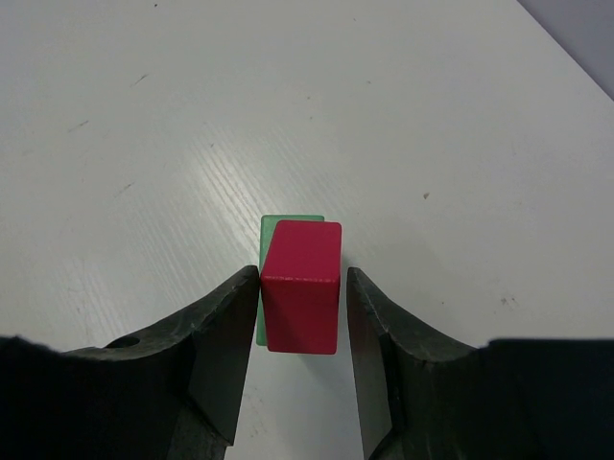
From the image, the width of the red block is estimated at 30 mm.
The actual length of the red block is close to 56 mm.
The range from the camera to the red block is 143 mm.
